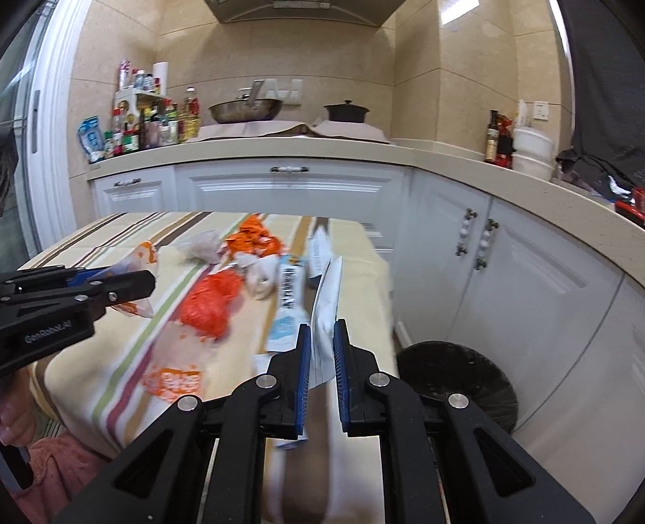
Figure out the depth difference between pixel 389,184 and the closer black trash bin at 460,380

14.6 inches, approximately.

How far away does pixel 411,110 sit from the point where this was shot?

I'd estimate 37.8 inches.

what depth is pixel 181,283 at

The camera is 11.4 inches from pixel 181,283.

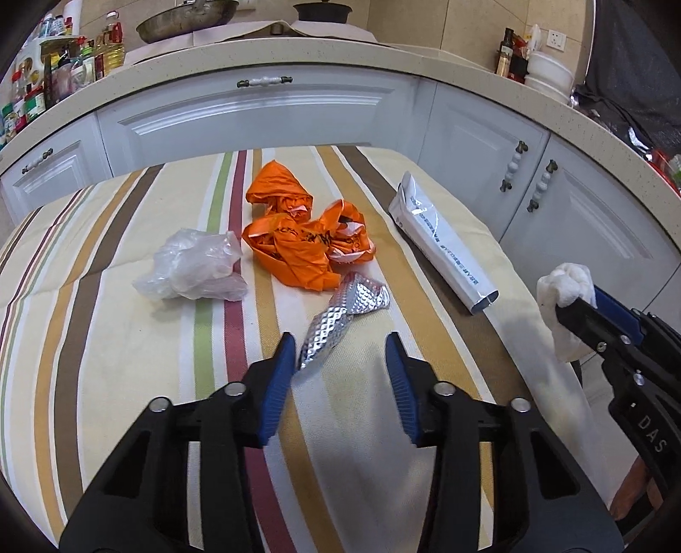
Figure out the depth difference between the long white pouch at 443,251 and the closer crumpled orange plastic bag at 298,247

1.2 inches, approximately.

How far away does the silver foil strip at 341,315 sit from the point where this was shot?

I'd estimate 5.3 inches.

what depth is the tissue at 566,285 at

The camera is 3.8 inches from the tissue at 566,285.

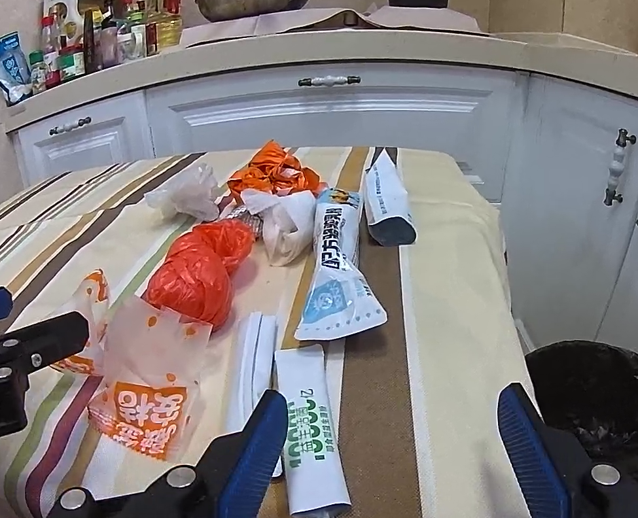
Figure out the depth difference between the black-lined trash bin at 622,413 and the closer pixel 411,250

4.1 inches, approximately.

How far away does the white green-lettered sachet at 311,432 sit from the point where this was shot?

I'd estimate 5.3 inches.

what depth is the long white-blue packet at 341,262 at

The camera is 8.3 inches from the long white-blue packet at 341,262.

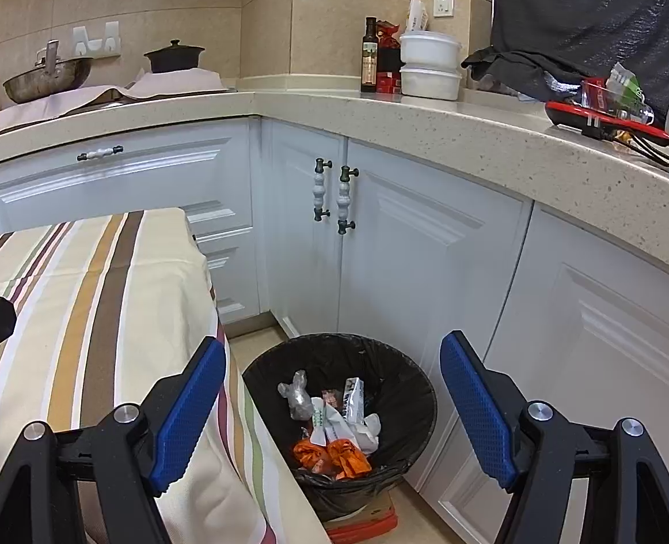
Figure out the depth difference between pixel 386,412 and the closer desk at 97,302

7.4 inches, approximately.

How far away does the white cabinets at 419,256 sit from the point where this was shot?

I'd estimate 18.6 inches.

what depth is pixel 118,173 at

The camera is 27.4 inches from pixel 118,173.

